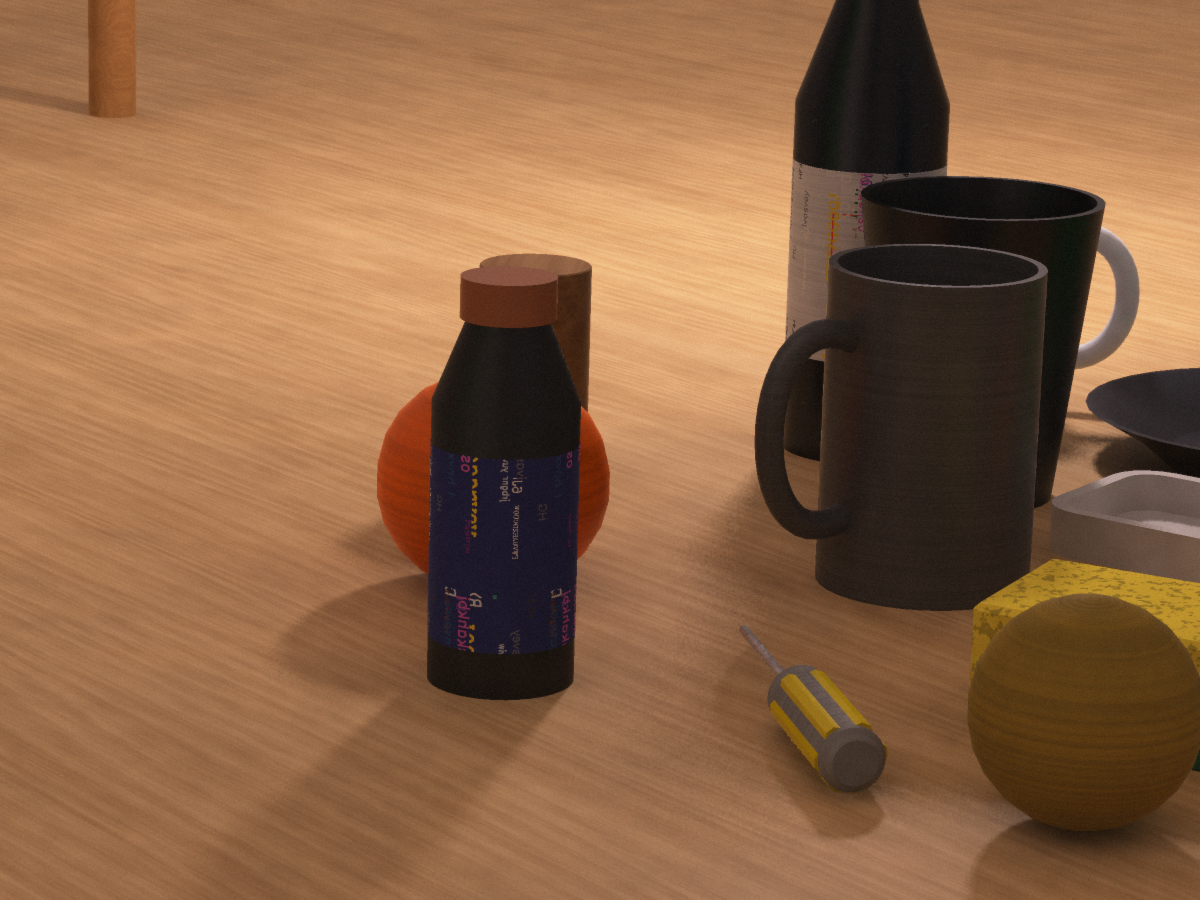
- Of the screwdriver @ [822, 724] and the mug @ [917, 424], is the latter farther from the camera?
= Yes
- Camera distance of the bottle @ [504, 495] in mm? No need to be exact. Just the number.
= 1128
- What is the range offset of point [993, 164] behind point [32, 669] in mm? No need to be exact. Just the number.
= 954
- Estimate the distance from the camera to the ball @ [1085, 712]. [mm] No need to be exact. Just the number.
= 1009
